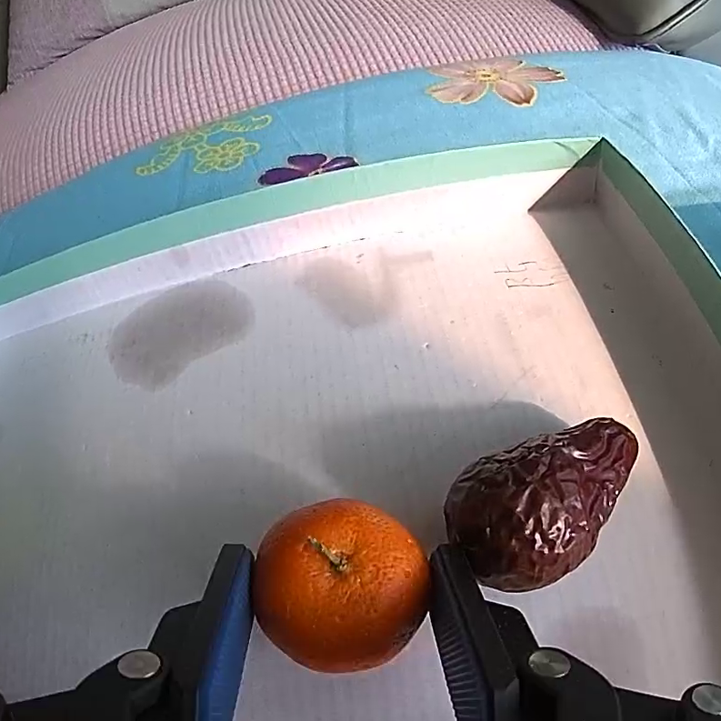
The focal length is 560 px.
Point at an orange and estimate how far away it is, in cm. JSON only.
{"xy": [340, 577], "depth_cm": 10.6}
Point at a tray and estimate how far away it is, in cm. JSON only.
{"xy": [189, 376], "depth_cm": 19.0}
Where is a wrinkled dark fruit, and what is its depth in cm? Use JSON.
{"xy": [527, 512], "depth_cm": 11.0}
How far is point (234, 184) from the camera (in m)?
0.26
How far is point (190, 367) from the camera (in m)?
0.19
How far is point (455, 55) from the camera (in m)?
0.34
